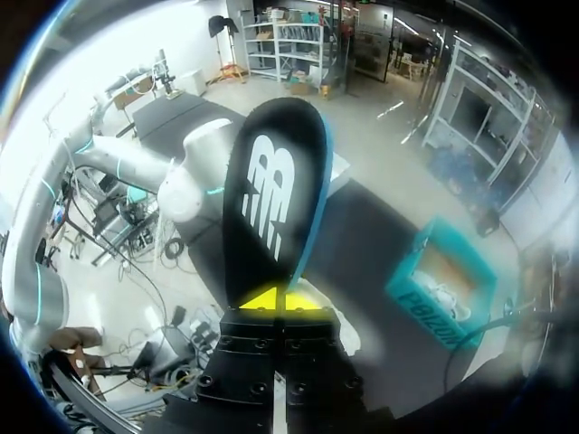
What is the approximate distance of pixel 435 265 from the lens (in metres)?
0.537

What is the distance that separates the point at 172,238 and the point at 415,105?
5039 mm

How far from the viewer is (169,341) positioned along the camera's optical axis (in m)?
0.811

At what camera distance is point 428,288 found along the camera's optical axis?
42.3 cm

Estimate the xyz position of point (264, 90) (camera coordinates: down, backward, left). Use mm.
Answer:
(-2589, -3210, 381)

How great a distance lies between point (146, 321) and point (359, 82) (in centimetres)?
562.4

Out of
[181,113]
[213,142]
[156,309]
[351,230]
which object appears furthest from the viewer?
[181,113]

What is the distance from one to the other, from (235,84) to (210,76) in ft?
2.596

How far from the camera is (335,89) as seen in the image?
2797mm

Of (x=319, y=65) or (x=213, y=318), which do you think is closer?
(x=213, y=318)

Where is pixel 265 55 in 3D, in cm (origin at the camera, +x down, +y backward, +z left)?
(-377.6, -318.5, 41.5)

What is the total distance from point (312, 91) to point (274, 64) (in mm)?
1820

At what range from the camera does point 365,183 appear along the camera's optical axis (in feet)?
5.912

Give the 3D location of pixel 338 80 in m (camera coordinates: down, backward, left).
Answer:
(-2.568, -2.725, -1.016)

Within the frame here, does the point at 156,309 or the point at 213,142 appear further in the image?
the point at 156,309

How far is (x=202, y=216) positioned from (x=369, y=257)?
637 millimetres

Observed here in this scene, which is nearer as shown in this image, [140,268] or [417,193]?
[140,268]

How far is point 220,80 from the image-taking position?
3.878 m

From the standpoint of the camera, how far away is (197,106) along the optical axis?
1338 millimetres

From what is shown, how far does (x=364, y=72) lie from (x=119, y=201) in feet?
20.054

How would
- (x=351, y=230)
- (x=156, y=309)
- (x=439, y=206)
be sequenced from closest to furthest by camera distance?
(x=351, y=230), (x=156, y=309), (x=439, y=206)

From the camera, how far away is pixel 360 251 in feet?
1.976

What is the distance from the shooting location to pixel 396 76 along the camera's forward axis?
14.056 ft
